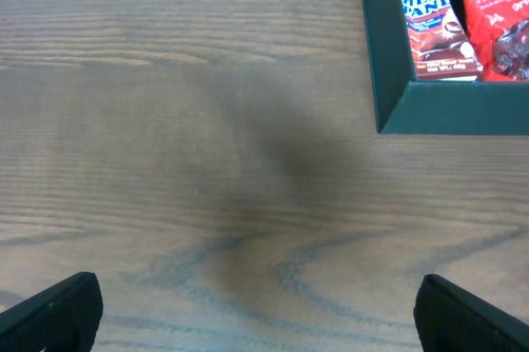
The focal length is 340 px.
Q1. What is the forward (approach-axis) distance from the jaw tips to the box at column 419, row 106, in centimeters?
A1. 19.8

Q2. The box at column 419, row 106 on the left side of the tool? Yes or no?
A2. no

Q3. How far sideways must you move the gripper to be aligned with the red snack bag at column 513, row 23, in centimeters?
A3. right 23.9

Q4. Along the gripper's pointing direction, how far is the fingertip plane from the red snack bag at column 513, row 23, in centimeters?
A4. 27.2

